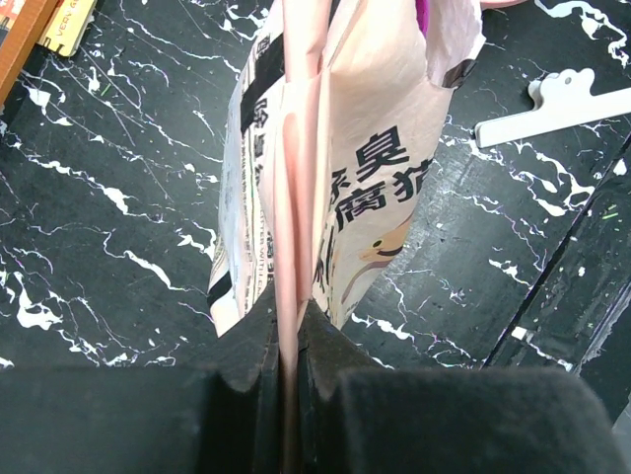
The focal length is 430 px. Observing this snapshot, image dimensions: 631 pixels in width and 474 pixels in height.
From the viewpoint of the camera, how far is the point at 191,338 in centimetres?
36.3

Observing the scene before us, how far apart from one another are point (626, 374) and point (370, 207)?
1.102 ft

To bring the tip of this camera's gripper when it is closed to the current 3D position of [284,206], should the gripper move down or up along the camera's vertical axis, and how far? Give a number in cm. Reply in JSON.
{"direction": "up", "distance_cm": 2.6}

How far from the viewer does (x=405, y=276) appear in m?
0.37

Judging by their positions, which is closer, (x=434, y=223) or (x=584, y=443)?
(x=584, y=443)

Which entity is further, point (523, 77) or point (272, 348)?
point (523, 77)

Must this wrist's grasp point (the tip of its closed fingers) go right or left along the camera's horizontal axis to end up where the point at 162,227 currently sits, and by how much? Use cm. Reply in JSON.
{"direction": "left", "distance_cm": 12.2}

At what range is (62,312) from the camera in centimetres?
35.8

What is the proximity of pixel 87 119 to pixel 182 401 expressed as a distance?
0.39 m

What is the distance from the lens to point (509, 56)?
36.9 cm

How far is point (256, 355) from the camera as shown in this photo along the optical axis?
3.29 inches

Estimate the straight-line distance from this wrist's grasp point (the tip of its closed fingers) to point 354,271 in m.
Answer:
0.10

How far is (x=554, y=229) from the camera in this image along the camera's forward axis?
1.226ft

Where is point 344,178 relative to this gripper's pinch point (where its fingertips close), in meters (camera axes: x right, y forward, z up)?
(0.020, 0.018, 0.042)

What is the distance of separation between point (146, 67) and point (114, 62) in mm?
28

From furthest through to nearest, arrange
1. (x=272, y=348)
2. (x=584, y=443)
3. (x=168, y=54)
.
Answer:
(x=168, y=54)
(x=272, y=348)
(x=584, y=443)

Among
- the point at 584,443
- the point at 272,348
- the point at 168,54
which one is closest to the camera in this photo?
the point at 584,443

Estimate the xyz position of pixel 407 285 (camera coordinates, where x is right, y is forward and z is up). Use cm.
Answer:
(7.9, 36.9, -4.2)

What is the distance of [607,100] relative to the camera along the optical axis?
0.36 m

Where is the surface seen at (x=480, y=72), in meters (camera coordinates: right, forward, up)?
(0.140, 0.369, 0.140)

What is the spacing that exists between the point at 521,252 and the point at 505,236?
0.02m

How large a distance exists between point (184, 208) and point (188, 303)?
81mm

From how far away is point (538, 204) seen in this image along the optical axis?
37.3cm

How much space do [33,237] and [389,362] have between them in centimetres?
32.8

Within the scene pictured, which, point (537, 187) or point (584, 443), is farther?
point (537, 187)

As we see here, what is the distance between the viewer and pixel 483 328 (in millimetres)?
373

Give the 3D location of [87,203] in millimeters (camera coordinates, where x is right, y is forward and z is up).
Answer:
(-197, 357, 29)
